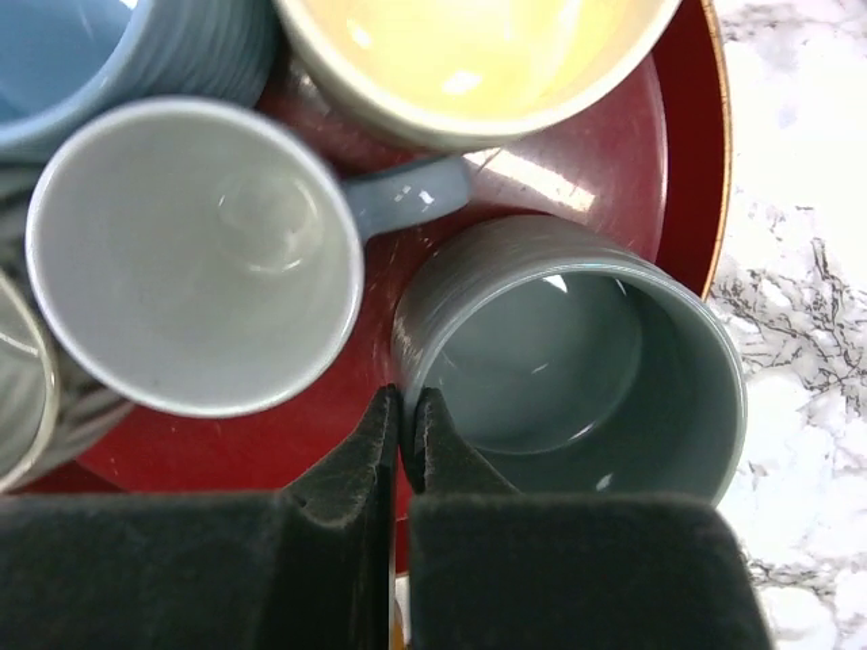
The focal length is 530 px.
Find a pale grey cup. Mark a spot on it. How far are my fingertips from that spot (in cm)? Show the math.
Where the fingertips would meet: at (416, 398), depth ≈ 14.9 cm
Pale grey cup: at (197, 257), depth ≈ 13.0 cm
Forward = object depth - fingertip depth = 13.0 - 14.9 = -1.9 cm
Right of the fingertips ≈ -5.3 cm
Down from the fingertips ≈ -3.7 cm
Total distance = sqrt(forward^2 + right^2 + down^2) = sqrt((-1.9)^2 + (-5.3)^2 + (-3.7)^2) = 6.7 cm
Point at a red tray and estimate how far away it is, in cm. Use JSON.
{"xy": [594, 169], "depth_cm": 20.3}
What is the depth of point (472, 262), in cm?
15.8
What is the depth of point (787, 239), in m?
0.224
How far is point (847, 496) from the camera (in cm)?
27.7
